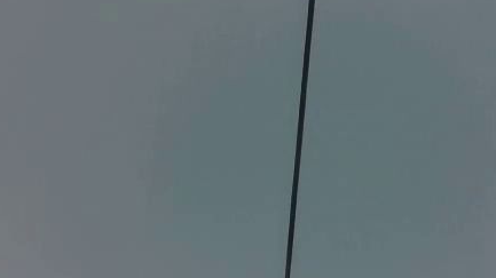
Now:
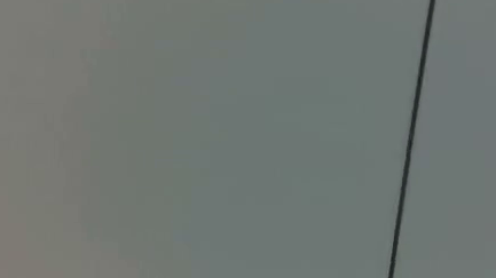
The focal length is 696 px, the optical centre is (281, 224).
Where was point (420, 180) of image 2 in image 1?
[316, 123]
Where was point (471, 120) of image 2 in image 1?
[367, 54]
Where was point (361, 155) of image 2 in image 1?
[249, 96]
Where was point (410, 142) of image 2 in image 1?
[302, 80]
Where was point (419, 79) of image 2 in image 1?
[309, 7]
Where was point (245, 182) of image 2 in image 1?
[119, 130]
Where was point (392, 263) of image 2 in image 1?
[289, 218]
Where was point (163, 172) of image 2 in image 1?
[20, 120]
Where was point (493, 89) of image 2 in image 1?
[389, 18]
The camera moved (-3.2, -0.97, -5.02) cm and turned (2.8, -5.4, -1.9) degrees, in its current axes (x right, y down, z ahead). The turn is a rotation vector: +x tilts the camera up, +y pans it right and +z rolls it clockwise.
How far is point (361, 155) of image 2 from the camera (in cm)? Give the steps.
In image 1: (249, 96)
Lens distortion: small
Without the rotation = (249, 96) rotated by (-2.8, 5.4, 1.9) degrees = (318, 131)
Disparity in x = 318 - 361 = -43 px
Pixels from centre = 318 - 281 = 37 px
Depth = (focal length * move right - pixels from centre * move ahead) / disparity = (696 * (-3.2) - 37 * (-5.02)) / (-43) = (-2227.2 - (-185.74)) / (-43) = -2041.46 / (-43) = 47.5 cm
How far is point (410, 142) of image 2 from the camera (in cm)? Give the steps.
In image 1: (302, 80)
Lens distortion: small
Without the rotation = (302, 80) rotated by (-2.8, 5.4, 1.9) degrees = (372, 116)
Disparity in x = 372 - 410 = -38 px
Pixels from centre = 372 - 281 = 91 px
Depth = (focal length * move right - pixels from centre * move ahead) / disparity = (696 * (-3.2) - 91 * (-5.02)) / (-38) = (-2227.2 - (-456.82)) / (-38) = -1770.38 / (-38) = 46.6 cm
